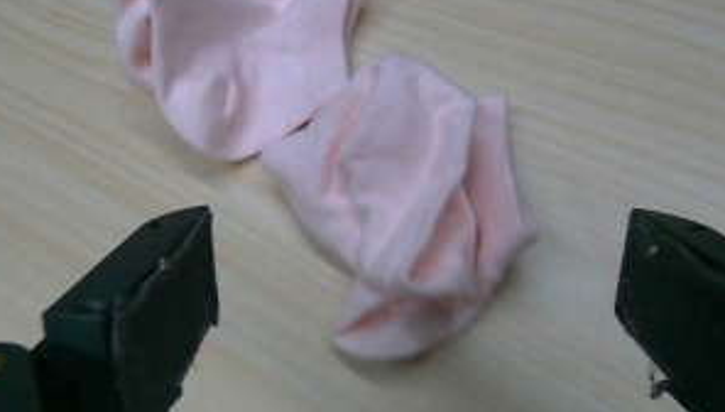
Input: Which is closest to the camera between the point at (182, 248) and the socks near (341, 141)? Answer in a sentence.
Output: The point at (182, 248) is closer to the camera.
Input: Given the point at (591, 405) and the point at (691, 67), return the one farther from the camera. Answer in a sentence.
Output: The point at (691, 67) lies farther out.
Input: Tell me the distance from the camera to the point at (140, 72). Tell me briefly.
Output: About 187 millimeters.
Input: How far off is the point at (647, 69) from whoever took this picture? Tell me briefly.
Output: Roughly 189 millimeters.
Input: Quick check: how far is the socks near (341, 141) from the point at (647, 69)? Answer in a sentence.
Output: The distance is about 114 millimeters.
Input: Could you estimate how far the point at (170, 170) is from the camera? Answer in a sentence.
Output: That's 199 millimeters.
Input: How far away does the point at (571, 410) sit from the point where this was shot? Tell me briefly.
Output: Maybe 147 millimeters.
